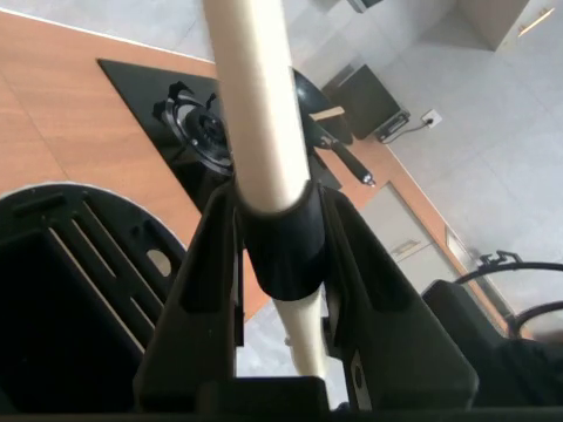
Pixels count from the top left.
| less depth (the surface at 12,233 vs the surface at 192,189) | the surface at 12,233 |
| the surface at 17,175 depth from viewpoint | 409 millimetres |
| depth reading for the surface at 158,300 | 205 millimetres |
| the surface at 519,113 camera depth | 1921 millimetres |
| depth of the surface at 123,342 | 176 millimetres |
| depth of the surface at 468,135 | 2013 millimetres |
